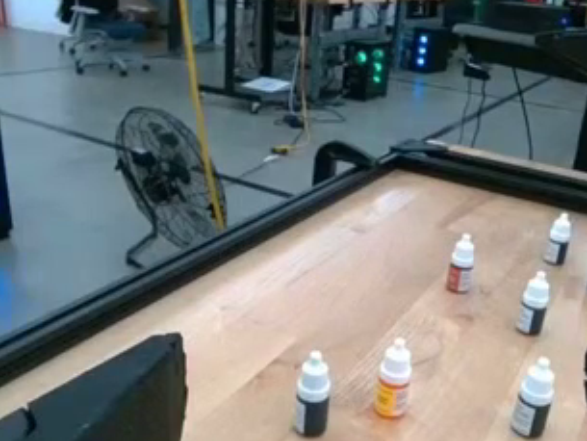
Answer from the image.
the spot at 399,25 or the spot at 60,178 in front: the spot at 60,178
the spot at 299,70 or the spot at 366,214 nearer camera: the spot at 366,214
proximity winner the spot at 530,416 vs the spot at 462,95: the spot at 530,416
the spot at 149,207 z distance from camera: 219 cm
